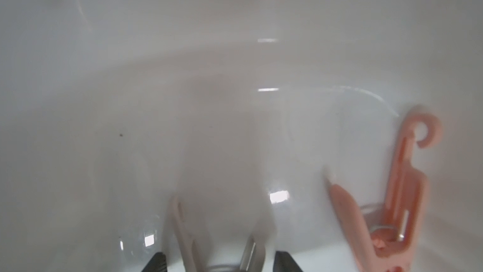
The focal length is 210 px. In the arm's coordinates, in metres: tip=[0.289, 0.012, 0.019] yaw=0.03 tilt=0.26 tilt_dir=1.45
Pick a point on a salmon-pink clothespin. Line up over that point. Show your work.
Salmon-pink clothespin: pixel (382, 246)
Going straight down, the gripper lands at: (220, 253)
Error right in the image ≈ 0.072 m
Error up in the image ≈ 0.007 m
Image right, in the arm's axes = (cos(yaw), sin(yaw)) = (cos(0.03), sin(0.03)) = (1.000, 0.030)
Image up, in the arm's axes = (-sin(yaw), cos(yaw)) = (-0.030, 1.000)
Move = error right × image right + error up × image up = 0.072 × (1.000, 0.030) + 0.007 × (-0.030, 1.000) = (0.072, 0.009) m
Target = tip + move = (0.289, 0.012) + (0.072, 0.009) = (0.361, 0.021) m
Distance to move = √(0.072² + 0.009²) = 0.073 m
Already lined up (within 0.02 m)? 0.073 ≥ 0.02, so no
